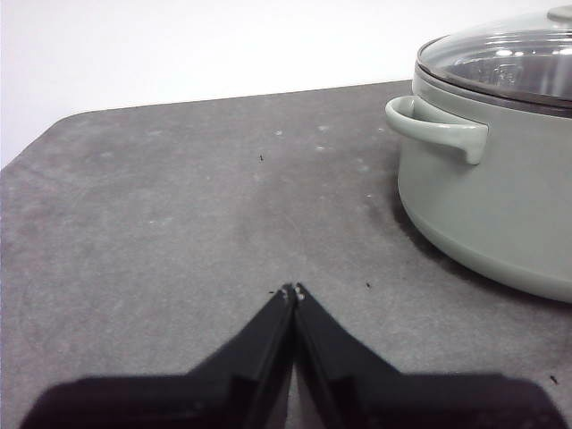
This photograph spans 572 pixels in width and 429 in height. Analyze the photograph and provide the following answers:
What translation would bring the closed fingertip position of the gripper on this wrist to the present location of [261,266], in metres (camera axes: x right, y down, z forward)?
(-0.026, 0.016, 0.200)

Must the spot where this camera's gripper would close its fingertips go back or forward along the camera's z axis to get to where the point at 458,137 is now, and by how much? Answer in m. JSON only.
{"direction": "forward", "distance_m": 0.103}

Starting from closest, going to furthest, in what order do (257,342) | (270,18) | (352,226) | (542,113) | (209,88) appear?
(257,342)
(542,113)
(352,226)
(270,18)
(209,88)

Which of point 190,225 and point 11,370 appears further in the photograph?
point 190,225

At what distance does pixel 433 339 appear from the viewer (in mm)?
260

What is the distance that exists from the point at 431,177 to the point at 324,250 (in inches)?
4.24

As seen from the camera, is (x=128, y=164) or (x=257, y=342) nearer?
(x=257, y=342)

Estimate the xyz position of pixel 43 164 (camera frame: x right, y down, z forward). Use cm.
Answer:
(-33.3, -6.7, 54.6)

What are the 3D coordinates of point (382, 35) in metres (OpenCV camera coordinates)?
(0.162, -0.326, 0.738)

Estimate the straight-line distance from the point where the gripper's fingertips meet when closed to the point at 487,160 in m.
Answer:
0.168

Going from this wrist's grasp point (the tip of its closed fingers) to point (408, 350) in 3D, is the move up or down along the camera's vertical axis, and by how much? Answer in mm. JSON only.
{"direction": "down", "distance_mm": 58}

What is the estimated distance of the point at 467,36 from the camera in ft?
1.184

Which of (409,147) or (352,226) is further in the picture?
(352,226)

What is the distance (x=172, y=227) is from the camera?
39.2 cm

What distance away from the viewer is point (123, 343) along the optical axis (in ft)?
0.897

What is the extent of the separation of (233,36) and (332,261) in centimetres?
53.2

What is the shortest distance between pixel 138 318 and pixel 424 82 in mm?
261

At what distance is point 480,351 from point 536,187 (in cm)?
10.4

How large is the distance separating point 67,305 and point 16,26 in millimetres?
581

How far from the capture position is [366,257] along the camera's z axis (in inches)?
13.10

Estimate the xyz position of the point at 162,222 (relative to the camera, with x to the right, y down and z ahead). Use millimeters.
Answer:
(-128, 8, 400)

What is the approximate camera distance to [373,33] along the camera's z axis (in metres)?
0.735

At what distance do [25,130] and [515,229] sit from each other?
0.804m

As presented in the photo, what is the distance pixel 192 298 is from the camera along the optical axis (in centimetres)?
30.6

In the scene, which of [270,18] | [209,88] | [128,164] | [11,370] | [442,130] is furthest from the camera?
[209,88]

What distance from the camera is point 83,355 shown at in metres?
0.267

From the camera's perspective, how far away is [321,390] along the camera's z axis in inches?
3.14
